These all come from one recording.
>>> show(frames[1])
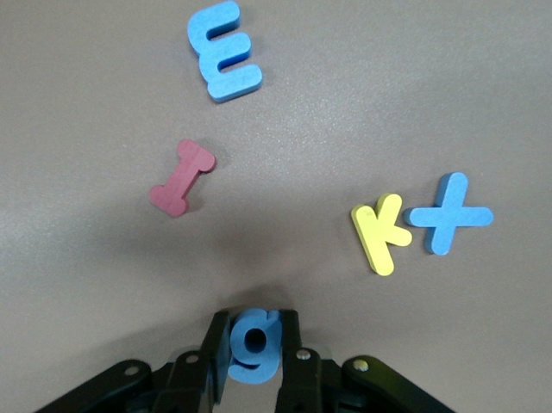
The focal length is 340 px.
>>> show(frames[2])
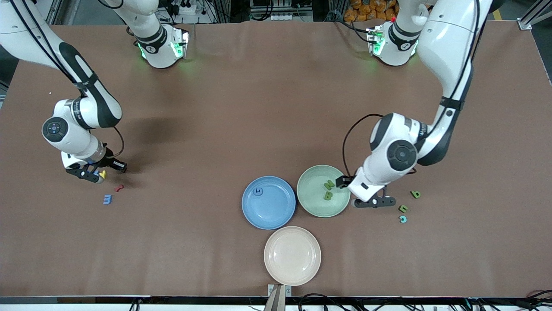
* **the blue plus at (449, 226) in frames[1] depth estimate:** 147 mm.
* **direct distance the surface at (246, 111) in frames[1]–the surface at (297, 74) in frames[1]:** 28 mm.
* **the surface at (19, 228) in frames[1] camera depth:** 147 mm.
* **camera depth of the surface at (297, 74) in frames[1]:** 147 mm.
